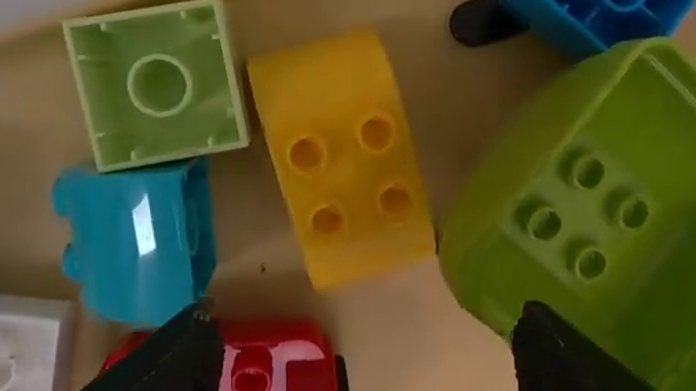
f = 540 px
- In a 180-degree rotated copy of this photo, is the gripper to the right of the pale green block seen at 158,83?
= no
- Poking the pale green block seen at 158,83 so it moves away from the image's vertical centre line: right or left side?
= right
- Which has less clearance from the photo's top edge, the pale green block seen at 158,83 or the yellow block seen at 348,159?
= the pale green block
